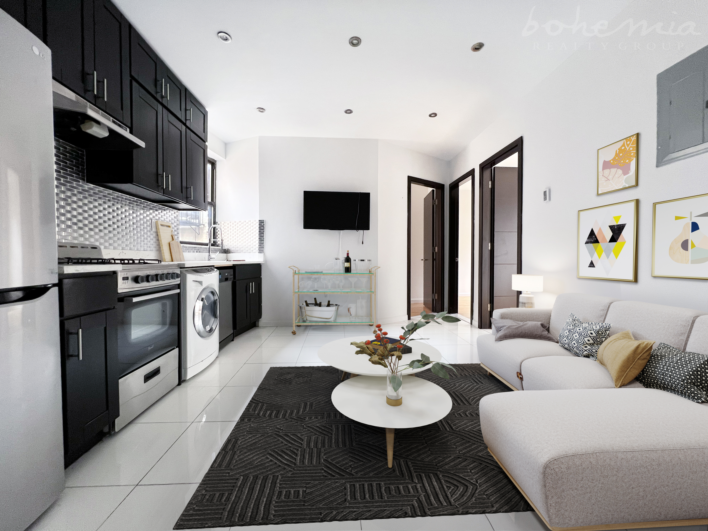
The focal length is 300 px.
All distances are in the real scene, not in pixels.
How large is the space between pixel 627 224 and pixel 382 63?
2405mm

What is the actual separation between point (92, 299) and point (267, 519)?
1.34 m

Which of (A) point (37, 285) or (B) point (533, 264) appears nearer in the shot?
(A) point (37, 285)

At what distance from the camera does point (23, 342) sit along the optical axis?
109cm

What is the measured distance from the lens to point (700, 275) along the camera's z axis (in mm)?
1705

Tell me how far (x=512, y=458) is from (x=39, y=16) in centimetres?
301

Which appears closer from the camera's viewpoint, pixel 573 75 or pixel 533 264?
pixel 573 75

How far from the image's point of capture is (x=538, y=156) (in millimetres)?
3064

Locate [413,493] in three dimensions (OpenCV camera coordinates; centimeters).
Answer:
(26, 101, 132)

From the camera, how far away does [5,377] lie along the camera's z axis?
1021 millimetres

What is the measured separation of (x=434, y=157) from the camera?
533 cm

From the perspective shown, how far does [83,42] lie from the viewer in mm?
1807

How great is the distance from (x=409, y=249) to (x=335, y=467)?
390 centimetres

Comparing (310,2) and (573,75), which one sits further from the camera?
(573,75)

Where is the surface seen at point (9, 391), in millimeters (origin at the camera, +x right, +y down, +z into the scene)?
(-1195, 439, 1032)

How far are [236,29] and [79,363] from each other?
8.41ft

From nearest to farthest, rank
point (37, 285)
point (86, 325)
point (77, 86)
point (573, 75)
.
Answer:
point (37, 285) → point (86, 325) → point (77, 86) → point (573, 75)

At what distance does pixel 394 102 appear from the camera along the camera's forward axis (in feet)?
11.4

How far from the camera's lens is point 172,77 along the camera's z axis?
9.45 feet

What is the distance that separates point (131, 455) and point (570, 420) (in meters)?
2.12

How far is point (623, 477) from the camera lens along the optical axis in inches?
39.6

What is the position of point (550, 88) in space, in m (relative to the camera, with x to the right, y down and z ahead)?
(1.90, -1.72, 2.88)

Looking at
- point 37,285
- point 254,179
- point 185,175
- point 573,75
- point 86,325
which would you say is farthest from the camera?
point 254,179
